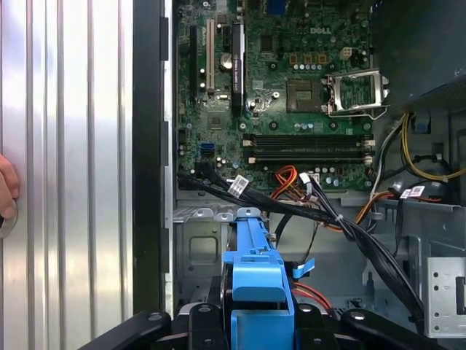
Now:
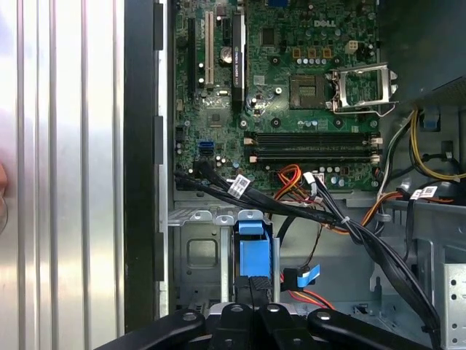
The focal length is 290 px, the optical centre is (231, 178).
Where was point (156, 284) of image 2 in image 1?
[162, 276]
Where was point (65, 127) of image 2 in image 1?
[72, 132]
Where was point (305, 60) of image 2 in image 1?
[301, 66]
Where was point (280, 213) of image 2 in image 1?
[277, 211]
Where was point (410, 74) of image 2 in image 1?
[401, 80]
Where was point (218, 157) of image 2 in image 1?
[218, 158]
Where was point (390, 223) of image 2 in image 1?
[382, 221]
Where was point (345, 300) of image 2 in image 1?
[339, 294]
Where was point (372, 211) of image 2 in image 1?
[365, 209]
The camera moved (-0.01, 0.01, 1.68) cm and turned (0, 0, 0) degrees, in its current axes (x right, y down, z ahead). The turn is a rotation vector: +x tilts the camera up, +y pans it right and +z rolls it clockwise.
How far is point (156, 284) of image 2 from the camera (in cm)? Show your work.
In image 1: (162, 276)
Lens distortion: small
Without the rotation = (162, 276) rotated by (0, 0, 0) degrees = (162, 276)
Parallax in y = 276 − 284 = -8 px, too small to triangulate
Estimated depth ≈ 18.8 cm
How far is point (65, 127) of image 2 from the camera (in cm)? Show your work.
In image 1: (72, 132)
Lens distortion: small
Without the rotation = (72, 132) rotated by (0, 0, 0) degrees = (72, 132)
Parallax in x = 72 − 65 = 7 px, too small to triangulate
Estimated depth ≈ 36.0 cm
